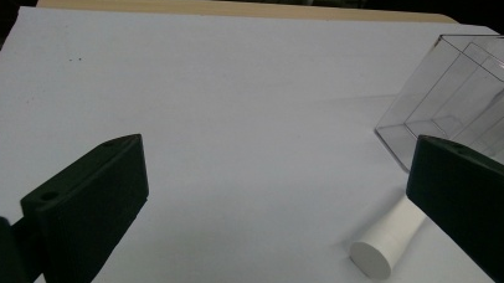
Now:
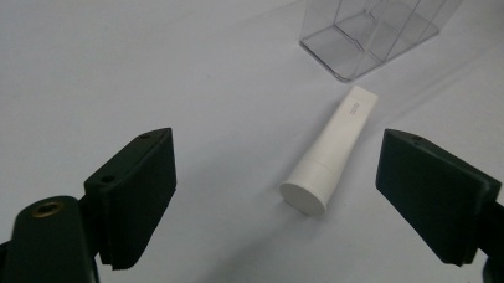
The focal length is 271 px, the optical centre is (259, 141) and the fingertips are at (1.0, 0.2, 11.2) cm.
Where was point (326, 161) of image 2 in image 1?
[395, 233]
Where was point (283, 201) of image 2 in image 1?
[348, 258]
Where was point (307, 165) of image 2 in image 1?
[379, 232]
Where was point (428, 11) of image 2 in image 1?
[491, 138]
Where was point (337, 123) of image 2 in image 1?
[405, 206]
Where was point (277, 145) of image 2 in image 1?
[348, 209]
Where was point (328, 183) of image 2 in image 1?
[395, 251]
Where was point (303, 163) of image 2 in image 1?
[375, 230]
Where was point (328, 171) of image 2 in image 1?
[396, 242]
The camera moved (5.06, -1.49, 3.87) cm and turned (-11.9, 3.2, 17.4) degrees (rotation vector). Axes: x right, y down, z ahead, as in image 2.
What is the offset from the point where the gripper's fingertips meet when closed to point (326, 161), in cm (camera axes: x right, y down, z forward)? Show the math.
Match in image 1: (395, 233)
Lens distortion: small
Corrected for the turn = (395, 233) rotated by (11.9, -3.2, -17.4) degrees = (385, 133)
Parallax in x = 385 - 326 = 59 px
Pixels from centre = 385 - 259 = 126 px
Depth = (focal length × move right - pixels from centre × move ahead) / parallax = (271 × 5.06 - 126 × 3.87) / 59 = (1371.26 - 487.62) / 59 = 883.64 / 59 = 15.0 cm
Right of the camera = (x - centre x) × depth / focal length = (326 - 259) × 15.0 / 271 = 3.7 cm
Down from the camera = (y - centre y) × depth / focal length = (161 - 141) × 15.0 / 271 = 1.1 cm
From the fingertips = (right, down, depth) - fingertips = (3.7, 1.1, 15.0) - (1.0, 0.2, 11.2) = (2.7, 0.9, 3.8) cm
Between the fingers? no
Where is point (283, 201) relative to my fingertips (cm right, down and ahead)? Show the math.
Match in image 1: (348, 258)
Lens distortion: small
Corrected for the turn = (348, 258) rotated by (11.9, -3.2, -17.4) degrees = (348, 168)
Parallax in x = 348 - 283 = 65 px
Pixels from centre = 348 - 259 = 89 px
Depth = (focal length × move right - pixels from centre × move ahead) / parallax = (271 × 5.06 - 89 × 3.87) / 65 = (1371.26 - 344.43) / 65 = 1026.83 / 65 = 15.8 cm
Right of the camera = (x - centre x) × depth / focal length = (283 - 259) × 15.8 / 271 = 1.4 cm
Down from the camera = (y - centre y) × depth / focal length = (201 - 141) × 15.8 / 271 = 3.5 cm
From the fingertips = (right, down, depth) - fingertips = (1.4, 3.5, 15.8) - (1.0, 0.2, 11.2) = (0.4, 3.3, 4.6) cm
Between the fingers? no
